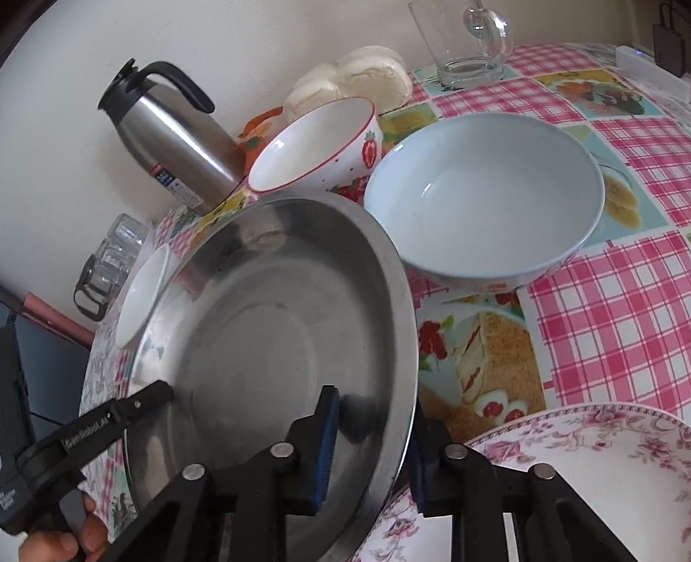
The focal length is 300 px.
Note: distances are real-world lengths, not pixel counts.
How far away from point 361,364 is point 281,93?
1.575 ft

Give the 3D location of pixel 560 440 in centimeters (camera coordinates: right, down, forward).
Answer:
(8.1, 5.8, 7.7)

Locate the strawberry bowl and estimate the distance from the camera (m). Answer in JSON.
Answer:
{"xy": [321, 146], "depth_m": 0.245}

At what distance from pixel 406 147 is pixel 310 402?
0.474 ft

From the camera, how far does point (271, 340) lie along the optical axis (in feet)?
0.530

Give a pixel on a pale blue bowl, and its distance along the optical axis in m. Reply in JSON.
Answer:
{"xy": [485, 199], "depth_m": 0.142}

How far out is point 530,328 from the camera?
0.400 ft

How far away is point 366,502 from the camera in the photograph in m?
0.069

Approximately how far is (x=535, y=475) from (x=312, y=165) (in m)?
0.265

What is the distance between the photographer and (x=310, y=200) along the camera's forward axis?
151 millimetres

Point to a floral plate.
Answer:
(624,483)

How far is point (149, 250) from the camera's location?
528 mm

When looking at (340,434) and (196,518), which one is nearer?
(196,518)

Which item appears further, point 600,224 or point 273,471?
point 600,224

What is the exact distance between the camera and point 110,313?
49.3cm

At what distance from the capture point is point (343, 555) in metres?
0.060

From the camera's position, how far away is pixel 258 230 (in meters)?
0.186

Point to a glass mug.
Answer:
(461, 41)

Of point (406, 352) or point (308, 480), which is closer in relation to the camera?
point (308, 480)

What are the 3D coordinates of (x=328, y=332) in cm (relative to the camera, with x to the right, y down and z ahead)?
(-0.8, 2.5, 14.3)

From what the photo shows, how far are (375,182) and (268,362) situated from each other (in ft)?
0.369
